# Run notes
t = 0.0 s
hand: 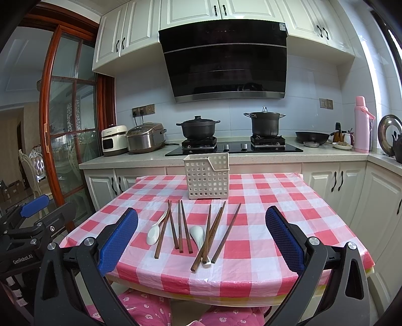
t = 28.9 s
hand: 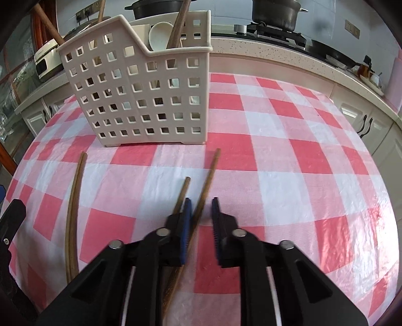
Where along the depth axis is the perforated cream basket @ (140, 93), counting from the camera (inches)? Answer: Approx. 4.8 inches.
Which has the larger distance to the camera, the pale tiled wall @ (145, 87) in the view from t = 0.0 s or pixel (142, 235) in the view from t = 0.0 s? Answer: The pale tiled wall @ (145, 87) in the view from t = 0.0 s.
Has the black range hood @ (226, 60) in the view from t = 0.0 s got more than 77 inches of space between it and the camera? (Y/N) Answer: N.
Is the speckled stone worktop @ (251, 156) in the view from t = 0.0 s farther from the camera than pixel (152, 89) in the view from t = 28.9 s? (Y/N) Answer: Y.
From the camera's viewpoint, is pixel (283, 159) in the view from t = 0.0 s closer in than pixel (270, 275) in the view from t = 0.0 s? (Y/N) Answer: N.
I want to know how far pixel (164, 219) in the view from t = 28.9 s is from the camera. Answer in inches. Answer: Approx. 4.9 inches.
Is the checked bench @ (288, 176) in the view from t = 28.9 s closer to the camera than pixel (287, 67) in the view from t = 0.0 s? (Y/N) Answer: Y.
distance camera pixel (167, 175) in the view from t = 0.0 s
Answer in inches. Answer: Approx. 33.2 inches.
